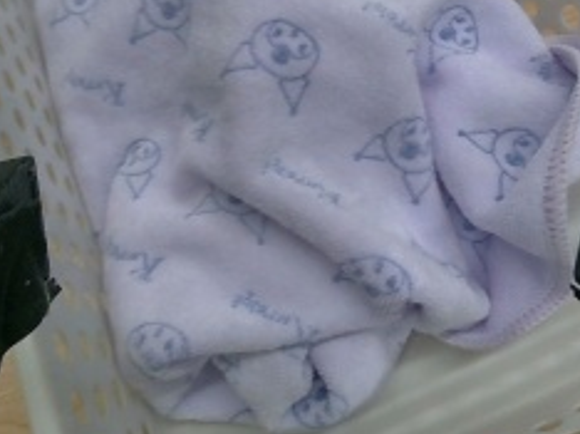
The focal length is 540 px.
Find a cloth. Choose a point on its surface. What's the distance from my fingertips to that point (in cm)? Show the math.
Where the fingertips would meet: at (301, 202), depth ≈ 11.4 cm
Cloth: at (333, 125), depth ≈ 16.8 cm
Ahead = object depth − fingertip depth = 16.8 − 11.4 = 5.4 cm
Right of the fingertips ≈ 1.5 cm
Down from the fingertips ≈ -2.0 cm
Total distance = √(ahead² + right² + down²) = √(5.4² + 1.5² + (-2.0)²) = 6.0 cm
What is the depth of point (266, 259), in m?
0.17
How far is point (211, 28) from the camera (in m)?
0.17
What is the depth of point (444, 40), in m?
0.19
